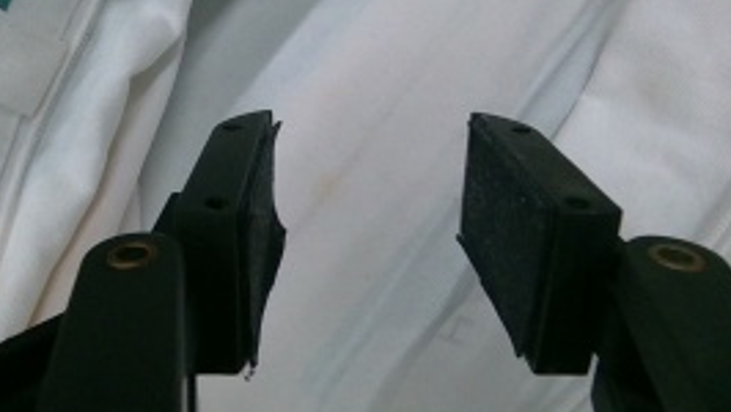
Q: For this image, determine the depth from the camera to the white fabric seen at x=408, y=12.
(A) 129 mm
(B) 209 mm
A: (B)
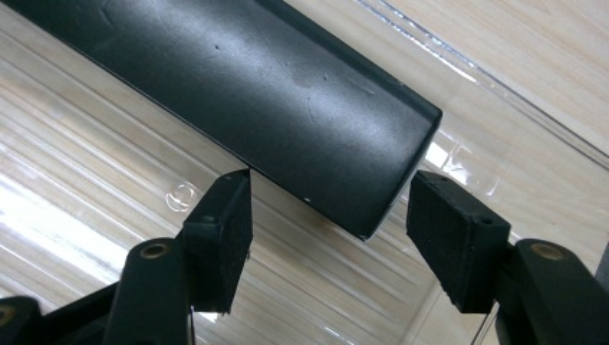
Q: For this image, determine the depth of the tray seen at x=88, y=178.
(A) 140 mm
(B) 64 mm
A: (A)
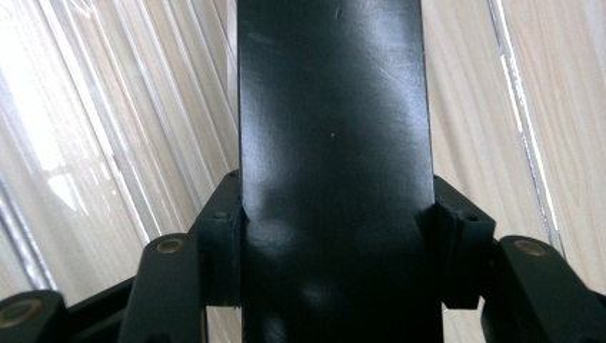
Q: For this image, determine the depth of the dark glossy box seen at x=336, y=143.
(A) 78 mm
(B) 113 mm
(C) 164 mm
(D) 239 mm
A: (A)
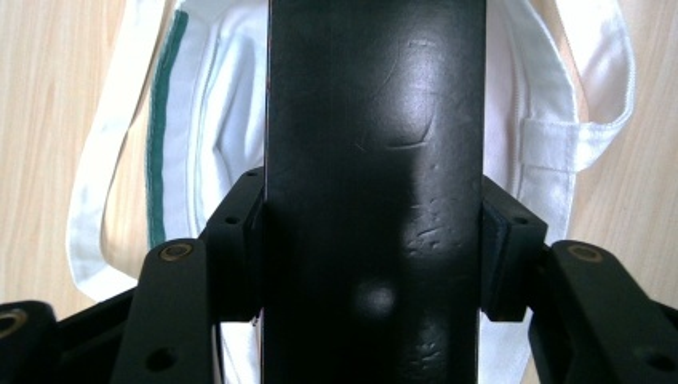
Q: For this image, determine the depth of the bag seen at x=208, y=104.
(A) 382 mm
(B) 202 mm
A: (B)
